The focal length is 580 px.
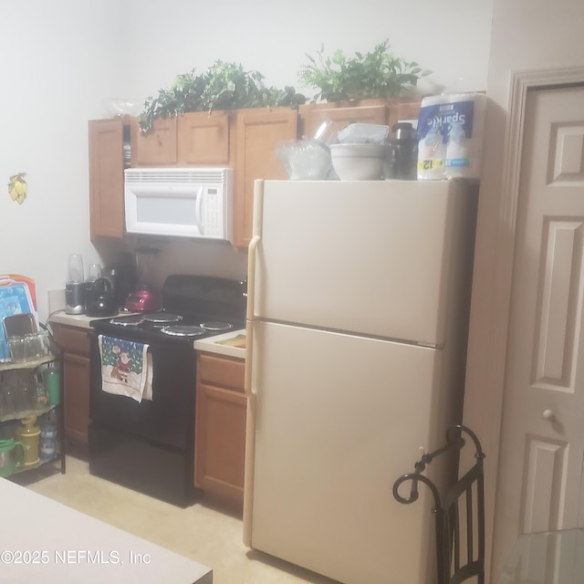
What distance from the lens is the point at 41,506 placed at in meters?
1.19

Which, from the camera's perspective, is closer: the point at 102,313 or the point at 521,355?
the point at 521,355

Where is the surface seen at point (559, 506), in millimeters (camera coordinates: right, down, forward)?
(958, 768, 2061)

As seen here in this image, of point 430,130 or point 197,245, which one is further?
point 197,245

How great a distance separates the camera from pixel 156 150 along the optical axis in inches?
128

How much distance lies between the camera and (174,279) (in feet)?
11.6

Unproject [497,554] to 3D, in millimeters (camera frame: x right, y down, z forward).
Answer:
(780, 995, 2186)

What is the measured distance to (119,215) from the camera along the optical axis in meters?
3.45

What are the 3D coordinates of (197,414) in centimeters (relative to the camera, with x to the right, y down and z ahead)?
(-47, 61, 286)

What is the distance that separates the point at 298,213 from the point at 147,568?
1.48 metres

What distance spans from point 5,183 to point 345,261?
210 centimetres

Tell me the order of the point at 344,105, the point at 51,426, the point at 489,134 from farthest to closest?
the point at 51,426
the point at 344,105
the point at 489,134

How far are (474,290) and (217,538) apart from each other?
1617mm

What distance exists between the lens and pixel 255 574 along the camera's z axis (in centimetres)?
241

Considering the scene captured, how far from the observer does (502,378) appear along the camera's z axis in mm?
2092

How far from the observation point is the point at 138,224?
3.32 metres

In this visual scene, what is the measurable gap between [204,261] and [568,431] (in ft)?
7.29

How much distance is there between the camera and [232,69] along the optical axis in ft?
9.66

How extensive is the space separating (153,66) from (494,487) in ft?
9.97

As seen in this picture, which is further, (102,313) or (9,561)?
(102,313)

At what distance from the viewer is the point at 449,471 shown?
7.38ft

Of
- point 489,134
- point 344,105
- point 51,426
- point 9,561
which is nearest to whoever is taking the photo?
point 9,561

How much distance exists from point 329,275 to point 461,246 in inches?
19.3
